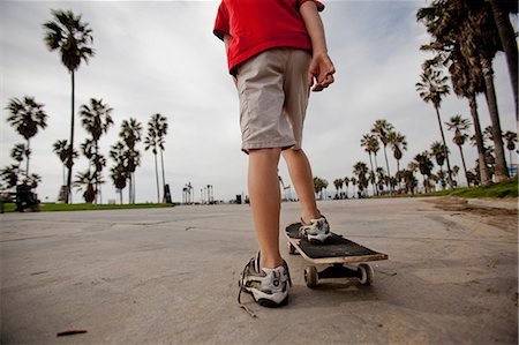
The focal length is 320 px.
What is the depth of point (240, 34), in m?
1.035
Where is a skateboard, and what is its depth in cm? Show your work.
Pixel: (332, 257)
Endpoints: (287, 244), (371, 268)
Span in pixels = sqrt((371 - 287)^2 + (268 - 244)^2) = 87 px
Actual span ≈ 25.0 cm
Distance = focal length * actual span / span in pixels = 320 * 25.0 / 87 = 92.0 cm
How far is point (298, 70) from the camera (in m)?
1.044
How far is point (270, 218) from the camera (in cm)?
91.0
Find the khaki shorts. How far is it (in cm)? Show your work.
Pixel: (273, 98)
Endpoints: (265, 148), (281, 47)
Span in pixels = sqrt((281 - 265)^2 + (148 - 47)^2) = 102 px
Actual span ≈ 31.7 cm
Distance = focal length * actual span / span in pixels = 320 * 31.7 / 102 = 99.5 cm
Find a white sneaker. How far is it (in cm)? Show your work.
Pixel: (265, 283)
Endpoints: (241, 274), (287, 292)
Span in pixels = sqrt((287 - 241)^2 + (292 - 274)^2) = 49 px
Actual span ≈ 12.9 cm
Distance = focal length * actual span / span in pixels = 320 * 12.9 / 49 = 84.2 cm
